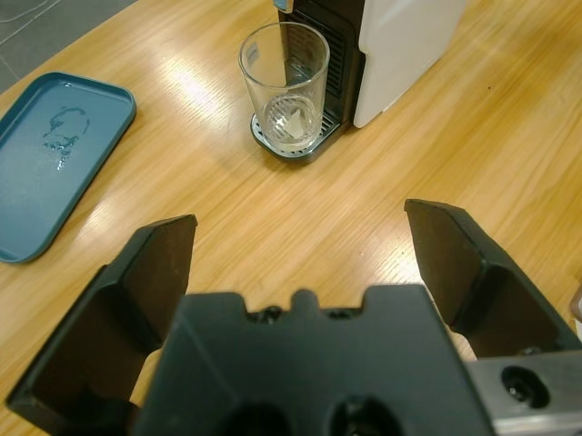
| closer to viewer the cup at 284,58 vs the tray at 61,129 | cup |
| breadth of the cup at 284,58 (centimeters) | 6.5 |
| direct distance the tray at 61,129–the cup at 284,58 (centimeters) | 29.6 |
